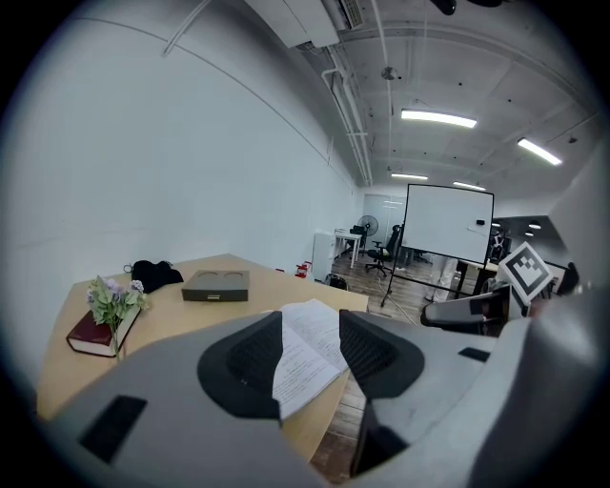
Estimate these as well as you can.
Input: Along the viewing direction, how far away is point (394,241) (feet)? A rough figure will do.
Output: 10 feet
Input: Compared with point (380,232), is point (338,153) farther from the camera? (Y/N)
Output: N
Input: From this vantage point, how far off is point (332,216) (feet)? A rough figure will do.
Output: 10 feet
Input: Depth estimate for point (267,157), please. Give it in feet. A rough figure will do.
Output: 4 feet
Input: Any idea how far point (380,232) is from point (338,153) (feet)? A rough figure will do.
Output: 10 feet
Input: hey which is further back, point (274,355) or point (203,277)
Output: Point (203,277)
